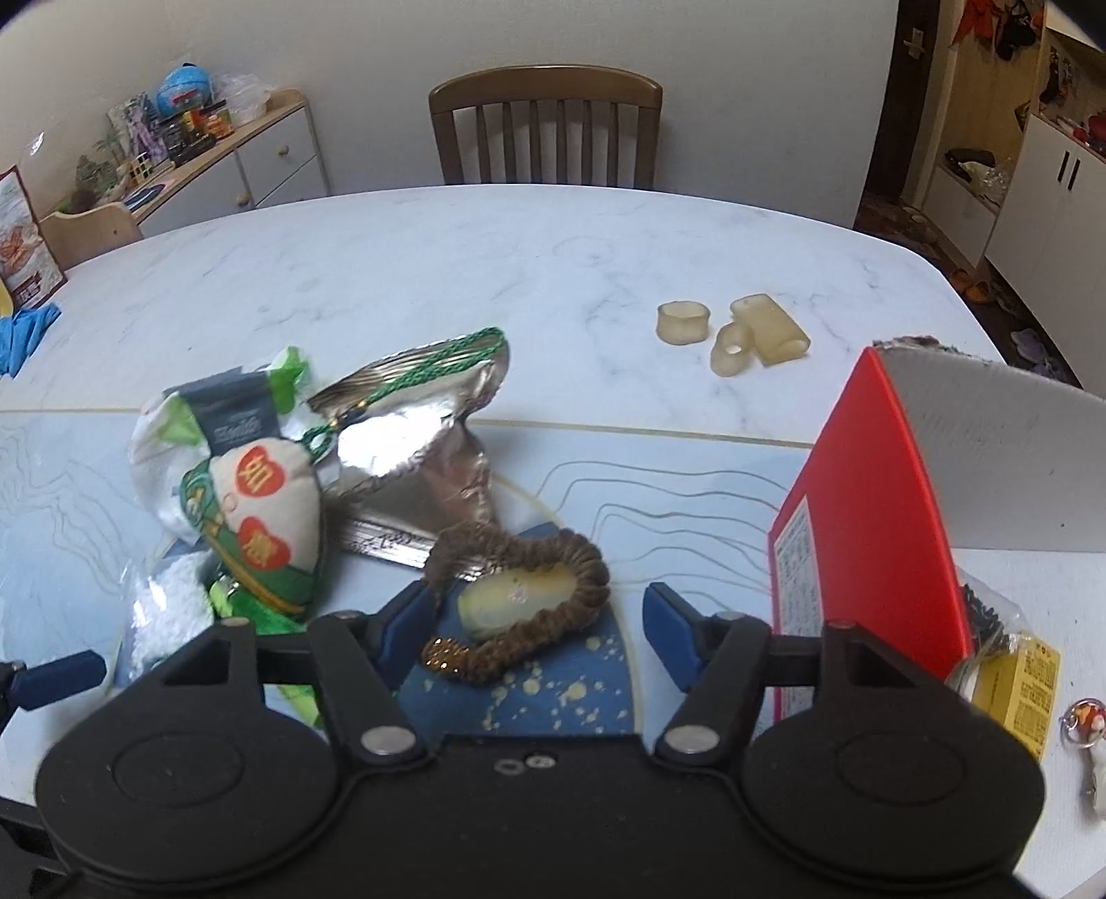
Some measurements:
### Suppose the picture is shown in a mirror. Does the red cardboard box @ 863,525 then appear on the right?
no

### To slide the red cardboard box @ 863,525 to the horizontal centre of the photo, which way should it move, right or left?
left

